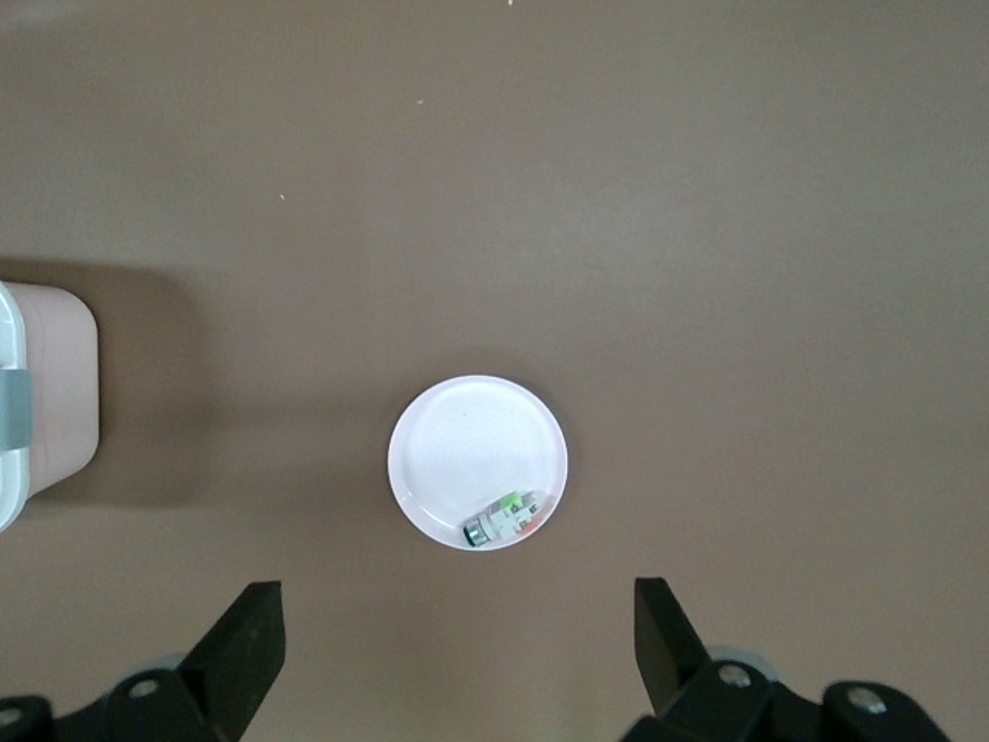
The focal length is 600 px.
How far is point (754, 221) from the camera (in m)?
0.599
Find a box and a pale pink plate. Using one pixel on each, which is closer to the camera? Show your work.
Box: pixel (39, 387), depth ≈ 51.2 cm
Pale pink plate: pixel (464, 442), depth ≈ 62.7 cm
Comparison: 51.2 < 62.7
Closer to the camera: box
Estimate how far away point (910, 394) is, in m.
0.617
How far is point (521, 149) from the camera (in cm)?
59.4
